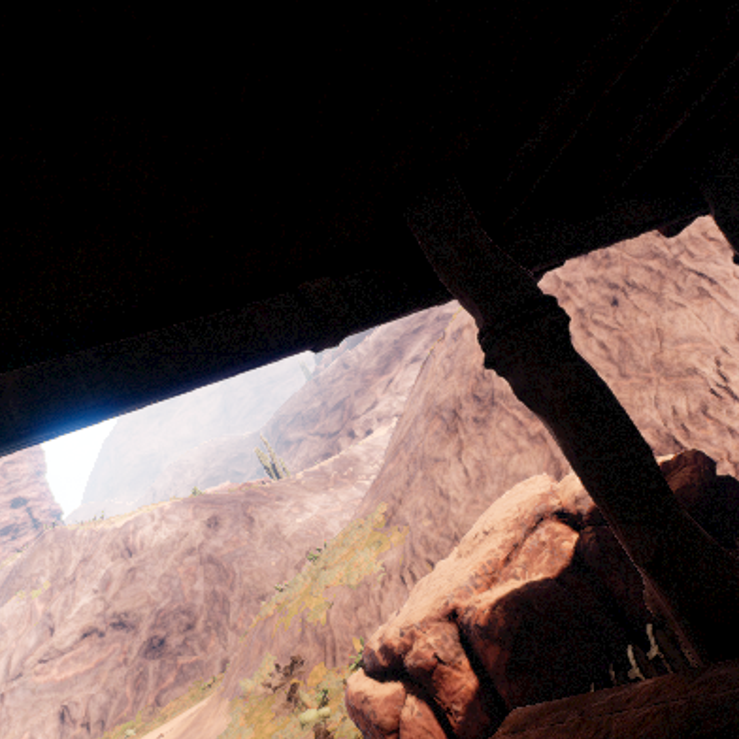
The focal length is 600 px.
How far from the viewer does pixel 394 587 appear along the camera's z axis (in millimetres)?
14170

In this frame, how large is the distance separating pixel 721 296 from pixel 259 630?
14.3m

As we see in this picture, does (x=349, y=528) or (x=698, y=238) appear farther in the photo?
(x=349, y=528)

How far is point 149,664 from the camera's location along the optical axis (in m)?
25.9

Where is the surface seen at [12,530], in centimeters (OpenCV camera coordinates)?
(-3762, 1705, 5912)

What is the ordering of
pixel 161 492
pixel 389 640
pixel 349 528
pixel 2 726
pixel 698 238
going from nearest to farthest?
pixel 389 640
pixel 698 238
pixel 349 528
pixel 2 726
pixel 161 492

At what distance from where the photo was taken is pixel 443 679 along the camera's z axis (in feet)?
19.2

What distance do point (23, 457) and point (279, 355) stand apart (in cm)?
7332

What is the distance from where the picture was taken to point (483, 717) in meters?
5.62

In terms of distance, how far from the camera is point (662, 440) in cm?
1198

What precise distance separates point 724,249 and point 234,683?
16.2 metres

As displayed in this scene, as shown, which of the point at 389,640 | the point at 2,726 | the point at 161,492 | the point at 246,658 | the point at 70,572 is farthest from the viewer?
the point at 161,492

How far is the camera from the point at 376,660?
6.50 m

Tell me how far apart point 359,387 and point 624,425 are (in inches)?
2315

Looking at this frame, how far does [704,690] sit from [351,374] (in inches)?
2416

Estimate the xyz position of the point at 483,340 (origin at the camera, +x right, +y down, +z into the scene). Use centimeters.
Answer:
(45, -11, 255)

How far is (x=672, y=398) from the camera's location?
1236cm

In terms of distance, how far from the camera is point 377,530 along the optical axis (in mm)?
17405

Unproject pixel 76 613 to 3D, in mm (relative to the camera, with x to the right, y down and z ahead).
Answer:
(-15358, 12790, 29522)

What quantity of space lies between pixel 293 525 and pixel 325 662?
21.0 meters

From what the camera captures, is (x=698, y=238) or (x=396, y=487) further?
(x=396, y=487)

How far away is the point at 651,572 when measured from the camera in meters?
2.24

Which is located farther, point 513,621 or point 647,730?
point 513,621
